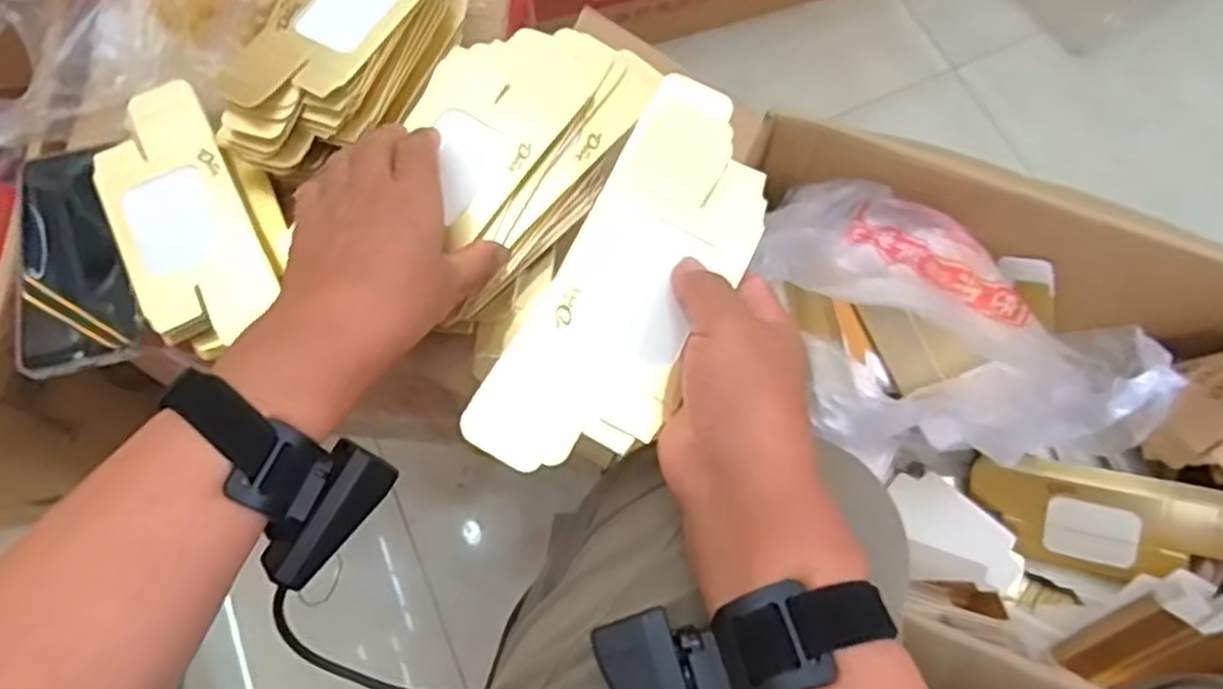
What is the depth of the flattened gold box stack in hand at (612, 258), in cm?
39.7
